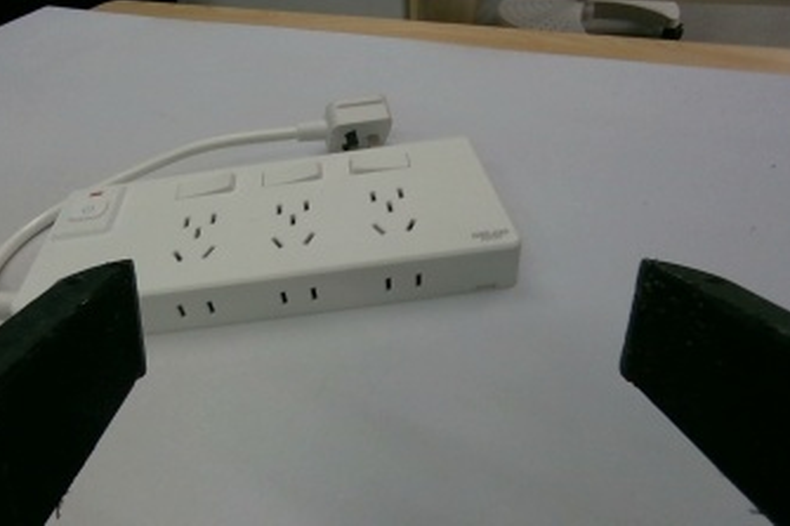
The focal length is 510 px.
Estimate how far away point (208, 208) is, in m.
0.244
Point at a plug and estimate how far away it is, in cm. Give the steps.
Location: (357, 119)
Endpoints: (328, 128), (391, 119)
Apparent span = sqrt((391 - 328)**2 + (128 - 119)**2) = 64 px
Actual span ~ 3.5 cm
Depth = focal length * actual span / apparent span = 510 * 3.5 / 64 = 27.9 cm
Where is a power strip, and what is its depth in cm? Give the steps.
Location: (373, 225)
Endpoints: (29, 272), (504, 209)
Apparent span = sqrt((504 - 29)**2 + (272 - 209)**2) = 479 px
Actual span ~ 21.0 cm
Depth = focal length * actual span / apparent span = 510 * 21.0 / 479 = 22.4 cm
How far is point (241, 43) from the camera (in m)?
0.473
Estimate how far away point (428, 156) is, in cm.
25.7
